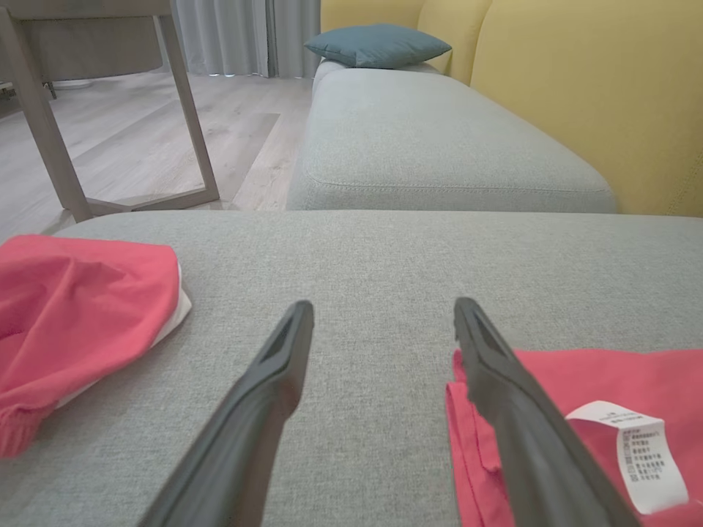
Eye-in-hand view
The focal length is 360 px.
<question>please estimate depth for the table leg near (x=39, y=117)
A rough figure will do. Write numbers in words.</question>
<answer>Seventy-three centimetres.</answer>
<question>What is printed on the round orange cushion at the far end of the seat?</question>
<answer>The cushion there is plain teal, not orange or round</answer>
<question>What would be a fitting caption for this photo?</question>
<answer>Gripper above clothing on a sofa</answer>
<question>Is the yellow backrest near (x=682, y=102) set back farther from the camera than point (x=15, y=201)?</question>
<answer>No.</answer>
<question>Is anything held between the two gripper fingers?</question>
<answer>No, the gap between them is empty</answer>
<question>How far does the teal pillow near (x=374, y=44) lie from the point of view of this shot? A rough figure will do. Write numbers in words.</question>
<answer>One hundred forty-seven centimetres.</answer>
